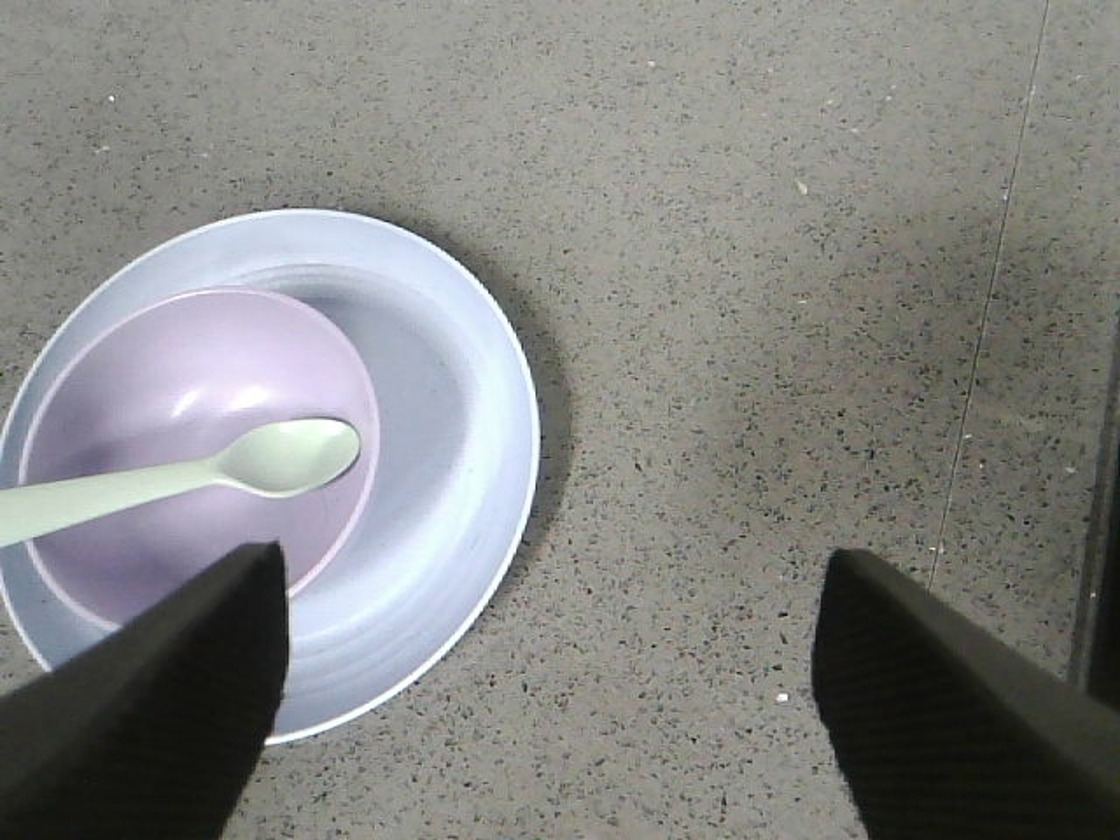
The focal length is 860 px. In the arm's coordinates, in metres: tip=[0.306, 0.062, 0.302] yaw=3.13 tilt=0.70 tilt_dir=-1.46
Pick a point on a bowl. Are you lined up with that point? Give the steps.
Bowl: pixel (207, 366)
Spot straight below the gripper: (604, 656)
Offset right in the picture ≈ -0.174 m
Offset up in the picture ≈ 0.120 m
Picture right, in the arm's axes = (cos(yaw), sin(yaw)) = (cos(3.13), sin(3.13)) = (-1.000, 0.012)
Picture up, in the arm's axes = (-sin(yaw), cos(yaw)) = (-0.012, -1.000)
Move = offset right × picture right + offset up × picture up = -0.174 × (-1.000, 0.012) + 0.120 × (-0.012, -1.000) = (0.173, -0.122) m
Goal = tip + move = (0.306, 0.062) + (0.173, -0.122) = (0.479, -0.060) m
Length of the move = √(0.173² + (-0.122)²) = 0.212 m
Lined up (within 0.02 m)? 0.212 ≥ 0.02, so no
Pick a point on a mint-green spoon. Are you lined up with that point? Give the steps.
Mint-green spoon: pixel (286, 459)
Spot straight below the gripper: (604, 656)
Offset right in the picture ≈ -0.132 m
Offset up in the picture ≈ 0.077 m
Picture right, in the arm's axes = (cos(yaw), sin(yaw)) = (cos(3.13), sin(3.13)) = (-1.000, 0.012)
Picture up, in the arm's axes = (-sin(yaw), cos(yaw)) = (-0.012, -1.000)
Move = offset right × picture right + offset up × picture up = -0.132 × (-1.000, 0.012) + 0.077 × (-0.012, -1.000) = (0.131, -0.079) m
Goal = tip + move = (0.306, 0.062) + (0.131, -0.079) = (0.437, -0.017) m
Length of the move = √(0.131² + (-0.079)²) = 0.153 m
Lined up (within 0.02 m)? 0.153 ≥ 0.02, so no
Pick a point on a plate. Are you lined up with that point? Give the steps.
Plate: pixel (422, 564)
Spot straight below the gripper: (604, 656)
Offset right in the picture ≈ -0.072 m
Offset up in the picture ≈ 0.034 m
Picture right, in the arm's axes = (cos(yaw), sin(yaw)) = (cos(3.13), sin(3.13)) = (-1.000, 0.012)
Picture up, in the arm's axes = (-sin(yaw), cos(yaw)) = (-0.012, -1.000)
Move = offset right × picture right + offset up × picture up = -0.072 × (-1.000, 0.012) + 0.034 × (-0.012, -1.000) = (0.072, -0.035) m
Goal = tip + move = (0.306, 0.062) + (0.072, -0.035) = (0.378, 0.027) m
Length of the move = √(0.072² + (-0.035)²) = 0.080 m
Lined up (within 0.02 m)? 0.080 ≥ 0.02, so no
